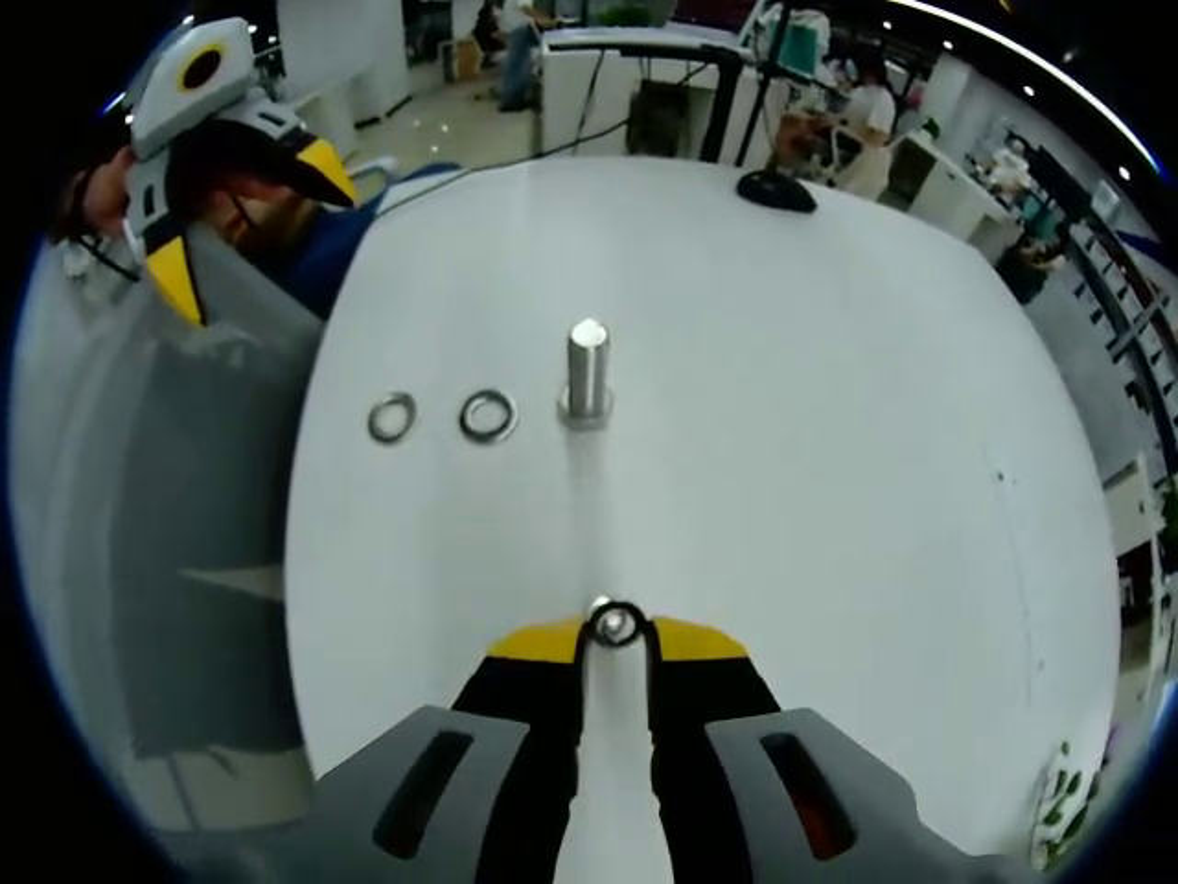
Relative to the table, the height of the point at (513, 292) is 0.0 inches.
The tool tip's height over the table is 2.3 inches.
